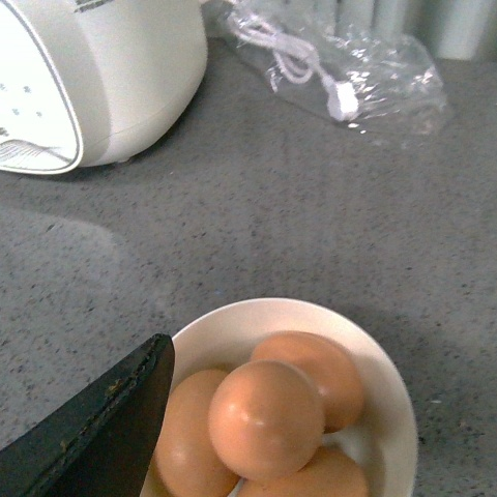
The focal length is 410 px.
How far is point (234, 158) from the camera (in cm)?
34.6
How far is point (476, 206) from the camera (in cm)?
31.5
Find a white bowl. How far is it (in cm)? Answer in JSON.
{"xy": [222, 339], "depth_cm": 19.8}
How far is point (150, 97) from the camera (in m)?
0.295
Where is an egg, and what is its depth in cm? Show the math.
Location: (266, 408)
Edge pixels: (209, 420), (323, 420)
Size in pixels = 323 − 209 = 114 px
Actual size ≈ 4.0 cm
Depth = focal length × actual size / size in pixels = 410 × 4.0 / 114 = 14.4 cm
